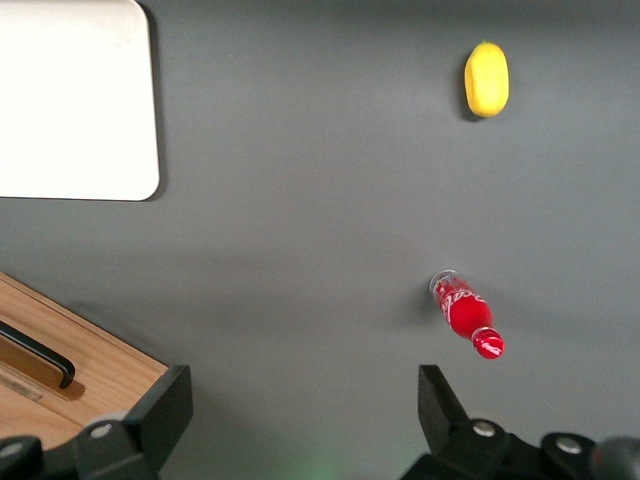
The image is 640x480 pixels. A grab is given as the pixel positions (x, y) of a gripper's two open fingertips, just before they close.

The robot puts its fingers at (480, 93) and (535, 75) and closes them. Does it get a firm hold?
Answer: No

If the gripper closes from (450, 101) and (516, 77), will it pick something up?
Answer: Yes

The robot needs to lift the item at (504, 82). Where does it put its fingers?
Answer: [[449, 85], [515, 79]]

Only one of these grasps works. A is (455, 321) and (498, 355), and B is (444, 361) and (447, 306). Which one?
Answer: A

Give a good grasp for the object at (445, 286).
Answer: [[460, 344], [498, 317]]

